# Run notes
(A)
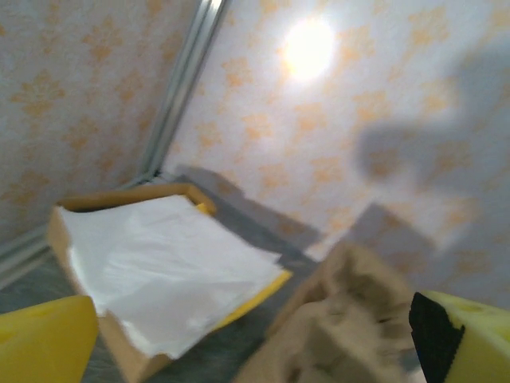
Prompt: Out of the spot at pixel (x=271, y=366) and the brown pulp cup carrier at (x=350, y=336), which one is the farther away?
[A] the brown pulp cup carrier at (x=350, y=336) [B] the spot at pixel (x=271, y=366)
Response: [A]

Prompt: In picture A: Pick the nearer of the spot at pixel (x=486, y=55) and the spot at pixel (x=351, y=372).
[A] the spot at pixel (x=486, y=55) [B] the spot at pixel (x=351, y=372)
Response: [B]

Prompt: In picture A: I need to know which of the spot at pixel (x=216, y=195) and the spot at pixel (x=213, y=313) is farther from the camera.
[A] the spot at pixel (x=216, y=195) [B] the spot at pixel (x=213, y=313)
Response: [A]

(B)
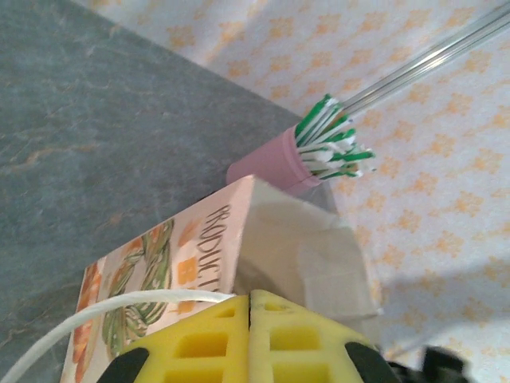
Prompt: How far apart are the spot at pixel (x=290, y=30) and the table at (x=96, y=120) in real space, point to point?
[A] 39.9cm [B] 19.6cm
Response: [A]

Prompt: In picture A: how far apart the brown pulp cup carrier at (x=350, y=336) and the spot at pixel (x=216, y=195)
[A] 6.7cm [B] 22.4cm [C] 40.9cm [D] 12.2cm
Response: [C]

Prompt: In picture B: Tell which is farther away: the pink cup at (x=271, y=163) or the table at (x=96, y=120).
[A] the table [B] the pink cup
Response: [B]

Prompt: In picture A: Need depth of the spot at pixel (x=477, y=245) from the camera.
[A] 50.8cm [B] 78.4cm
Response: [A]

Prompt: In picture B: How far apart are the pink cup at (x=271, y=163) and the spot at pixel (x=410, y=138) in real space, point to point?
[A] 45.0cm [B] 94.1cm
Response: [A]

